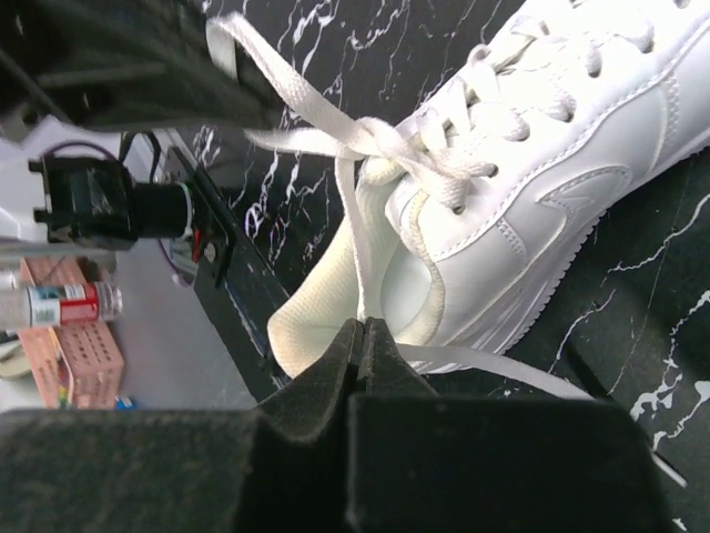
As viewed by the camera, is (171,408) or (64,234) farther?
(171,408)

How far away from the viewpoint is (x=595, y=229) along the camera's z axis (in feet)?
0.686

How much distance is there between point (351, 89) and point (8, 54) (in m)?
0.217

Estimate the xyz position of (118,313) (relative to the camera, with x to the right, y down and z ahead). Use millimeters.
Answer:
(-395, 79, 830)

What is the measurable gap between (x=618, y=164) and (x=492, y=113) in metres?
0.042

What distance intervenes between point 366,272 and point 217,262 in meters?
0.371

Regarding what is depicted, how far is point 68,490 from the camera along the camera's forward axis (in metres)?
0.031

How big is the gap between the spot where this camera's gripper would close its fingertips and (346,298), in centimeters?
5.9

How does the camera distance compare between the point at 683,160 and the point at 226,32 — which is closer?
the point at 226,32

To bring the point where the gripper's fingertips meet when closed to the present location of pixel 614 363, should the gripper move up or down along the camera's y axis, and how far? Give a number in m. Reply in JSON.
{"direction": "down", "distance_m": 0.024}

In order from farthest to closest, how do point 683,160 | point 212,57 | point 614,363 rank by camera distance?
point 614,363 > point 683,160 > point 212,57

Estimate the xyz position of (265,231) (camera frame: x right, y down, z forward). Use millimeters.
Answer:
(-79, -31, 439)

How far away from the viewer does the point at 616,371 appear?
8.04 inches

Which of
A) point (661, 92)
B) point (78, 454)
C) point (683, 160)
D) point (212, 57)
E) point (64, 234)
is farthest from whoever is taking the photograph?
point (64, 234)

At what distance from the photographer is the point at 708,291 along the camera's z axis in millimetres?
176

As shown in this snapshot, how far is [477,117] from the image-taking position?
138 mm

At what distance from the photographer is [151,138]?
64.7 cm

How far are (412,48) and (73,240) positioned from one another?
0.361 meters

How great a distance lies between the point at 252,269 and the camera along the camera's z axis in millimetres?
467

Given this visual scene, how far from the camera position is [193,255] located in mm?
557

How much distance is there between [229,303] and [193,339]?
114 millimetres

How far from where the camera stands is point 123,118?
18.1cm

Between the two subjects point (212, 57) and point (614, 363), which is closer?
point (212, 57)

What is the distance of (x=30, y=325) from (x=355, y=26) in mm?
717

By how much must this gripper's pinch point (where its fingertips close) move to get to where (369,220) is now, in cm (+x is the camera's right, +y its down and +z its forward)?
(0.3, -3.6, 2.3)

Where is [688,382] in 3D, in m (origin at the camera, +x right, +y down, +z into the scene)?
(0.134, 0.047, 0.182)

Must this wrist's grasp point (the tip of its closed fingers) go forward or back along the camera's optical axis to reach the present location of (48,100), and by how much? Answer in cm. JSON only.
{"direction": "forward", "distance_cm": 2.4}
